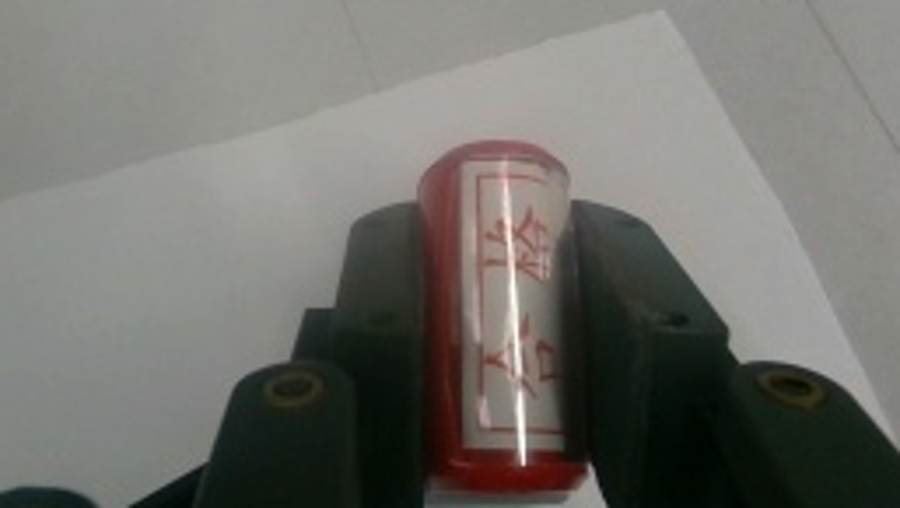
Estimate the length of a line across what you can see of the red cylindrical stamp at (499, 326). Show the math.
Actual size ~ 4.5 cm
Edges: (490, 141), (508, 491)
Size in the image = sqrt((508 - 490)**2 + (491 - 141)**2) = 350 px
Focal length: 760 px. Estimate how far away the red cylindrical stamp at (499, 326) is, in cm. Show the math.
Depth = focal length * actual size / size in the image = 760 * 4.5 / 350 = 9.8 cm
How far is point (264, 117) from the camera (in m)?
0.14
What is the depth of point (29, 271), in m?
0.13
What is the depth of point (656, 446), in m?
0.07
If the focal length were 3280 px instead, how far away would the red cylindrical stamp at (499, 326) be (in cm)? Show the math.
Depth = focal length * actual size / size in the image = 3280 * 4.5 / 350 = 42.2 cm
